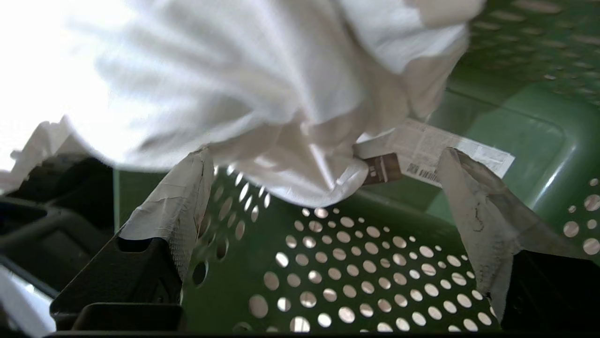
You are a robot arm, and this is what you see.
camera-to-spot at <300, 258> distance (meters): 0.319
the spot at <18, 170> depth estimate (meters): 0.547
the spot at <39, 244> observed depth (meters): 0.289
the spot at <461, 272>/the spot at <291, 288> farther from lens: spot at <461, 272>
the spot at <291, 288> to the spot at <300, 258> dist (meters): 0.036
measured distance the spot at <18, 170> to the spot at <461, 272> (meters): 0.732
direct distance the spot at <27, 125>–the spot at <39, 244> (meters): 0.328
